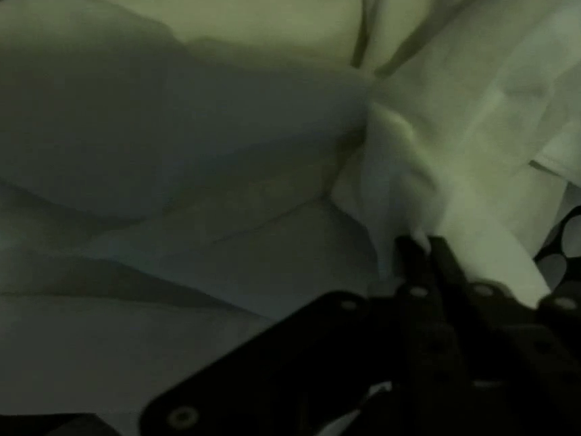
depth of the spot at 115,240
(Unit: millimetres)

Somewhere near 159 mm.

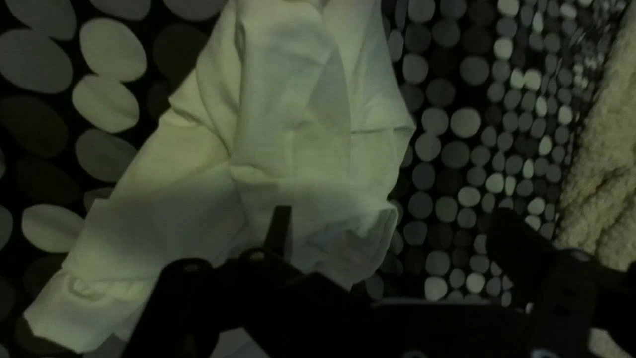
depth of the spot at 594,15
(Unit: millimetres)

Somewhere near 439 mm.

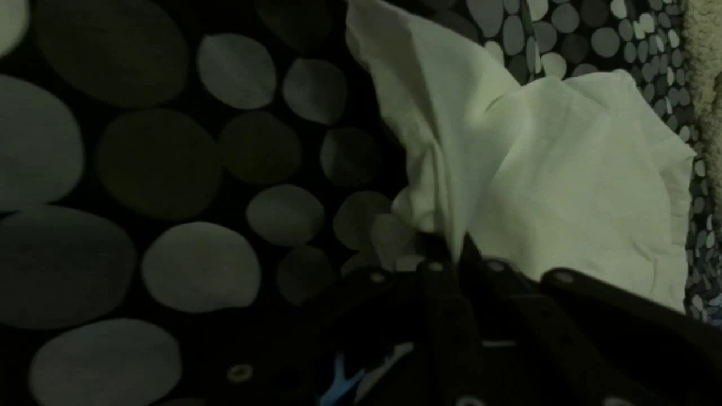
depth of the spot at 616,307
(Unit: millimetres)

Somewhere near 106 mm.

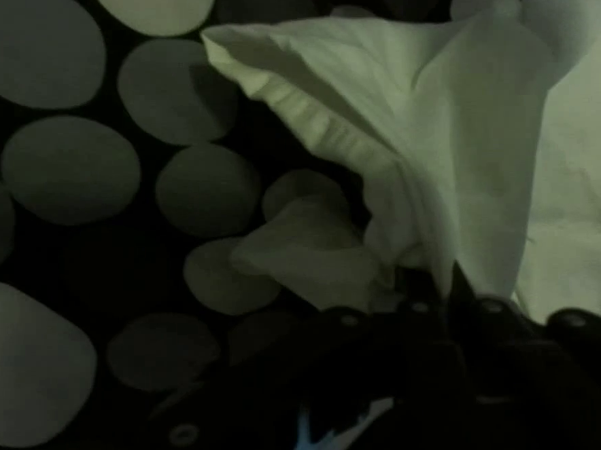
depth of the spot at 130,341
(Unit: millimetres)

Somewhere near 266 mm.

